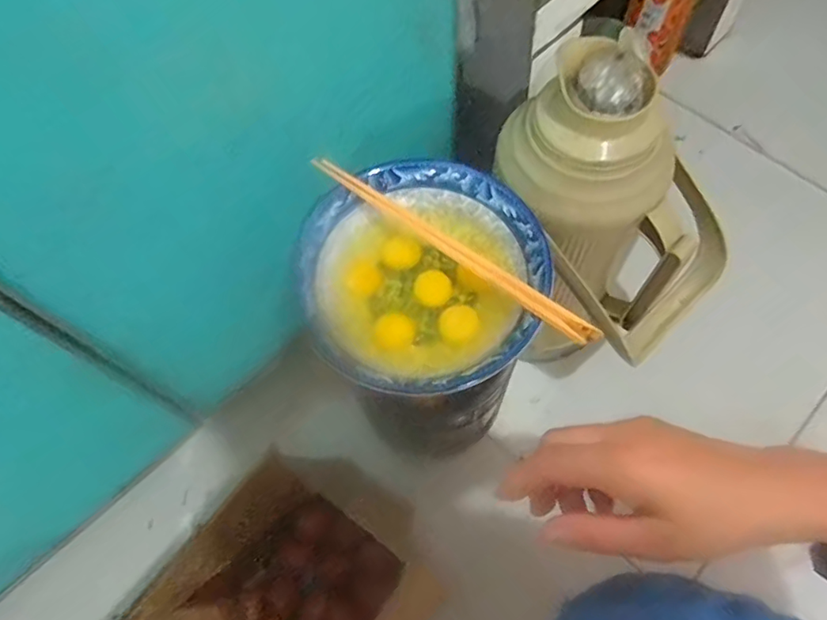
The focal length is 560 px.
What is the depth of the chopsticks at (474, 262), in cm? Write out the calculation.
Edges: (311, 160), (595, 341)
True size ≈ 23.5 cm
Size in pixels = √((595 - 311)² + (341 - 160)²) = 337 px
Depth = focal length · true size / size in pixels = 560 · 23.5 / 337 = 39.1 cm
